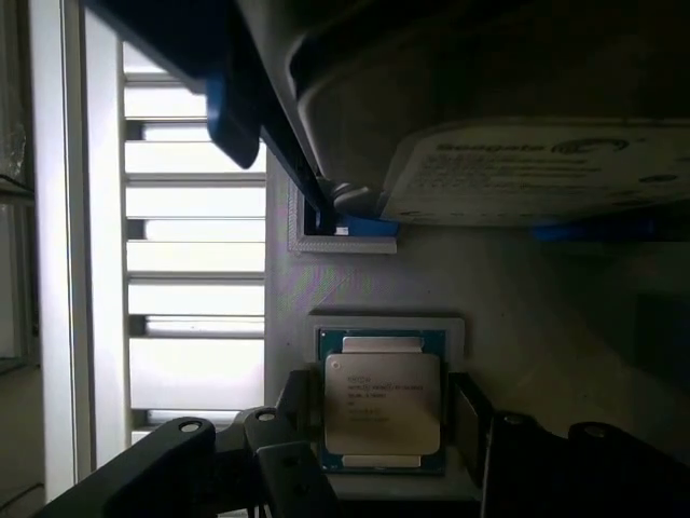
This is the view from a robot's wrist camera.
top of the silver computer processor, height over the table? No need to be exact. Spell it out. Two centimetres
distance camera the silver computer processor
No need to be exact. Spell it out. Fifteen centimetres
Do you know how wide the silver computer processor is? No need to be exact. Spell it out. Four centimetres
